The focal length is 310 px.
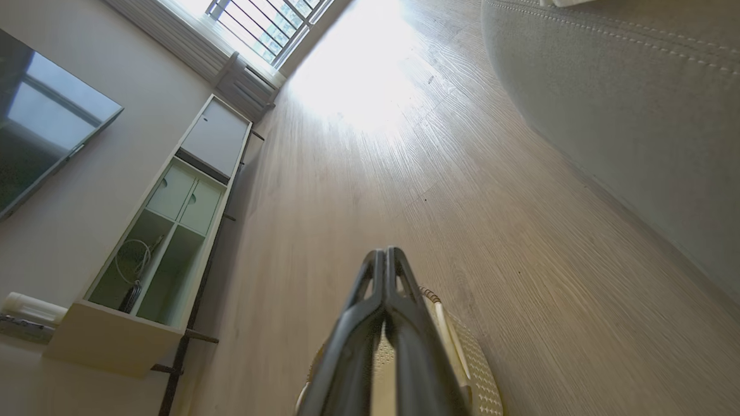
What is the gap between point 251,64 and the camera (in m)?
3.450

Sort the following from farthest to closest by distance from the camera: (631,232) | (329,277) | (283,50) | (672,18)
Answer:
(283,50) > (329,277) > (631,232) > (672,18)

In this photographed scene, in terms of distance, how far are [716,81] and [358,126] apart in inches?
51.39

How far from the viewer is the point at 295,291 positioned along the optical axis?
1066 mm

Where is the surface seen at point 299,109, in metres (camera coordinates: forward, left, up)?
(2.394, 0.535, 0.747)

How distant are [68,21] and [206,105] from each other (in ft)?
5.071

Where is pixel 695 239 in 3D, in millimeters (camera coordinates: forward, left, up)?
(230, -257, -25)

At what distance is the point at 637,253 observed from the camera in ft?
1.372

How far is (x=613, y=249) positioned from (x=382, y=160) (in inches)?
29.44

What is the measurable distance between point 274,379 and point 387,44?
1.619 metres

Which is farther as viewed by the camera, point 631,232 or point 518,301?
point 518,301

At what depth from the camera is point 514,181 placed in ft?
2.080

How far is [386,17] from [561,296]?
2.028 m

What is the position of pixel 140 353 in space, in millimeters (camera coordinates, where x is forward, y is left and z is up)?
(1220, 886, -564)

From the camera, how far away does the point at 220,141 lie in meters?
2.206

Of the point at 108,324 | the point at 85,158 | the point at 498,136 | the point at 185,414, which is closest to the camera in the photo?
the point at 498,136

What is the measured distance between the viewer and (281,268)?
1235 millimetres

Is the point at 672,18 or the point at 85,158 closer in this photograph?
the point at 672,18

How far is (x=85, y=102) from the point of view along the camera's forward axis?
6.853 feet

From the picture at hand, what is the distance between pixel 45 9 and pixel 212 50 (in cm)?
130.3

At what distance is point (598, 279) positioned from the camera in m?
0.439

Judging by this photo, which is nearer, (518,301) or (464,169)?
(518,301)

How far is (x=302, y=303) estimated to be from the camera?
100.1 cm
